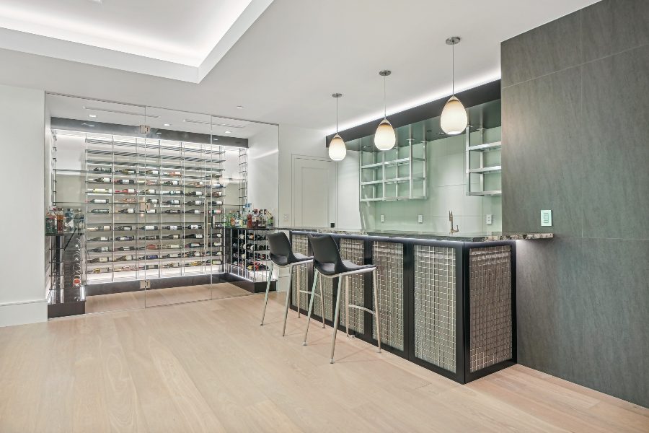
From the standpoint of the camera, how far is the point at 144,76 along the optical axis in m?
3.93

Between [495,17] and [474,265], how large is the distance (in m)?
1.89

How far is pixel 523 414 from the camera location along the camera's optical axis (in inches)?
87.3

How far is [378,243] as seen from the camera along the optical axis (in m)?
3.40

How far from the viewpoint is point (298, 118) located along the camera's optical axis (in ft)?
19.1

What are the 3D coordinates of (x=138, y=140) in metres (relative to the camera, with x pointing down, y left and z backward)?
(-1.06, 2.58, -5.11)

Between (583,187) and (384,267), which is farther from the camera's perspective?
(384,267)

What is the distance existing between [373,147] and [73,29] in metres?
4.42

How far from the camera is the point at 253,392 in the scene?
2500mm

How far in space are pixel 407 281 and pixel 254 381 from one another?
4.67 ft

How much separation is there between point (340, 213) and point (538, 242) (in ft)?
13.4

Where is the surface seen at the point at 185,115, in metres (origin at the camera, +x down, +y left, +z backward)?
(-1.45, 2.00, -5.31)

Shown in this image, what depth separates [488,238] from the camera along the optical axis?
2543 mm

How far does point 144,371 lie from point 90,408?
0.56 meters

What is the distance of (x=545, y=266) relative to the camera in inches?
112

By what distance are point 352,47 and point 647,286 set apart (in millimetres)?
2818

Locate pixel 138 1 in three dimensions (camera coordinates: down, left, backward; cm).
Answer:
(-181, 157, -310)

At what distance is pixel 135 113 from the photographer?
16.4 ft

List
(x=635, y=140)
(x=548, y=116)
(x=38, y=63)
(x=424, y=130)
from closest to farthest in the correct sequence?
(x=635, y=140)
(x=548, y=116)
(x=38, y=63)
(x=424, y=130)

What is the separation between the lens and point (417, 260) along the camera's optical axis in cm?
300

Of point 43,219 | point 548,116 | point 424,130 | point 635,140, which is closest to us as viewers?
point 635,140

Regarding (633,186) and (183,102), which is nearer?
(633,186)

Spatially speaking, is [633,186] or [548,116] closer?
[633,186]
